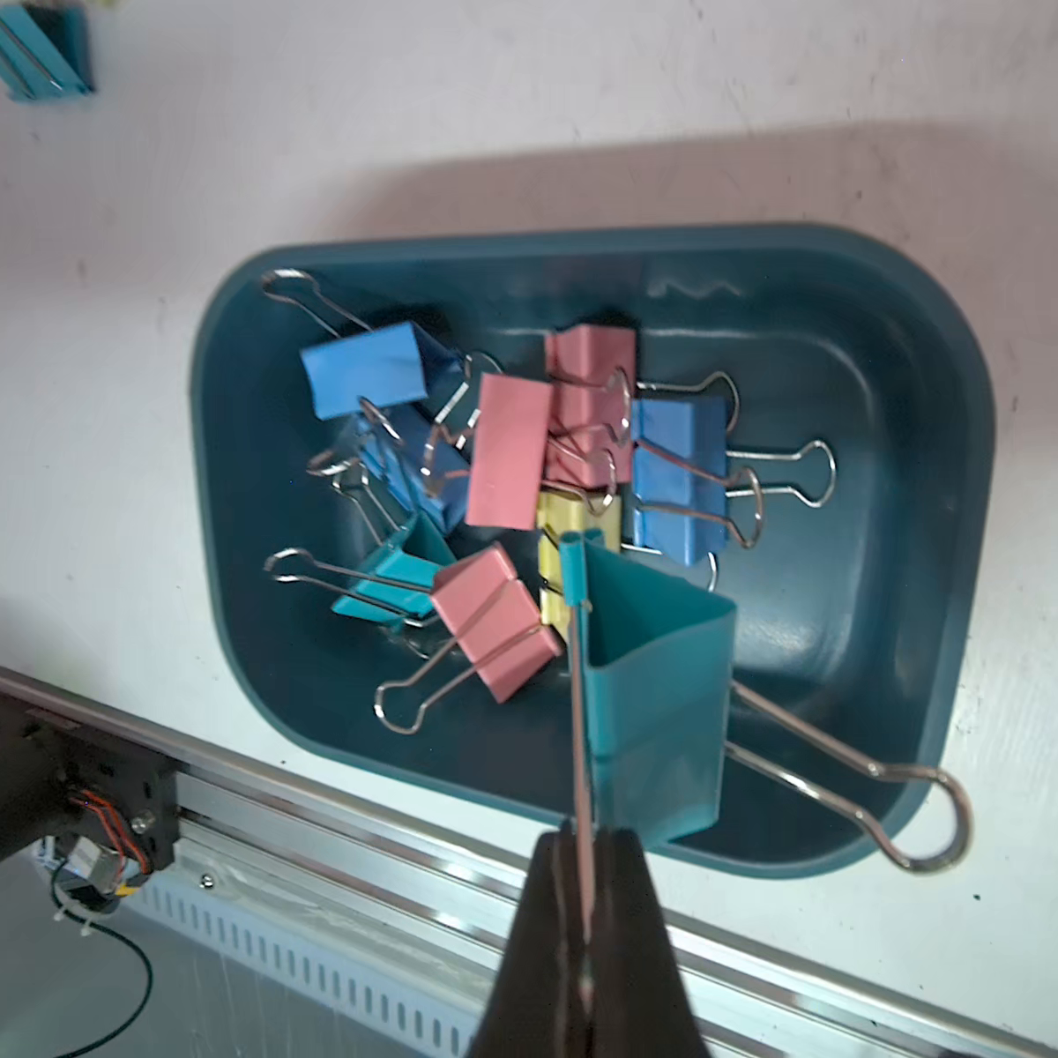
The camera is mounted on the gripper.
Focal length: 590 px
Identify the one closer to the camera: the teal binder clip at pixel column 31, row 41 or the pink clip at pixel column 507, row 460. pink clip
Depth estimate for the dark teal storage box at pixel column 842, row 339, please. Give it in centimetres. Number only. 19.2
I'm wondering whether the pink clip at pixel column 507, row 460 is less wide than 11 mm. no
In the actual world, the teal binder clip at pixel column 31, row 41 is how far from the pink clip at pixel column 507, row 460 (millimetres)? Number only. 291
